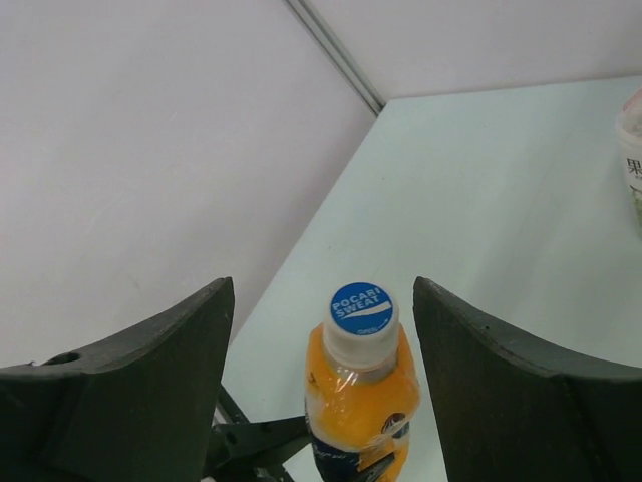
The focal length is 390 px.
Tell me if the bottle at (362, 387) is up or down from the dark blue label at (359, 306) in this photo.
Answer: Down
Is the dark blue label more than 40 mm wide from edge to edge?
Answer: No
